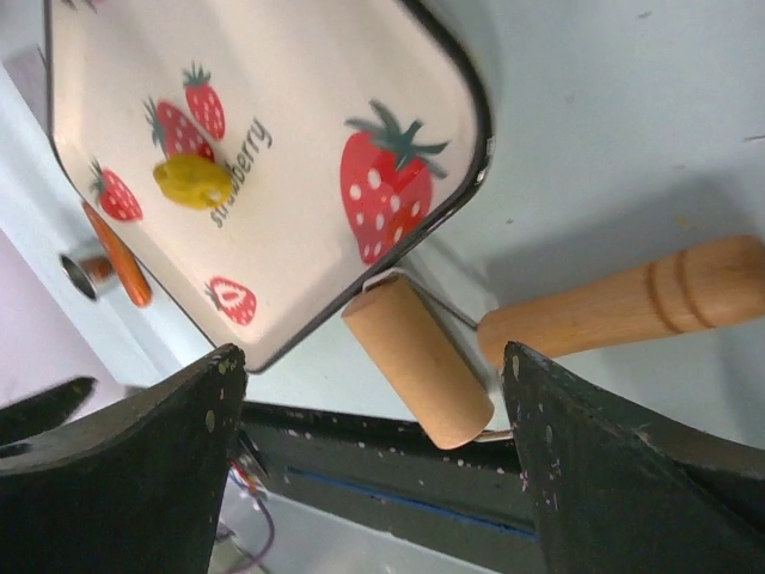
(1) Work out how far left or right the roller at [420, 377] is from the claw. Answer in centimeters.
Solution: 2.4cm to the right.
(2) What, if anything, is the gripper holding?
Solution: The gripper does not appear to be holding anything.
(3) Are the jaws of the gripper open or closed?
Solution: Open
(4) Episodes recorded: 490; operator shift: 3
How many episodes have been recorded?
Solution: A total of 490 episodes have been recorded.
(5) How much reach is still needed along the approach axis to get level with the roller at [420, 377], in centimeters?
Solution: 5.3cm.
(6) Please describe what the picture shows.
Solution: The picture shows a pale surface with a strawberry-patterned tray bearing a yellow object, a roller with a wooden handle, an orange elongated object and a small metallic cup, with dark gripper fingers in the foreground.
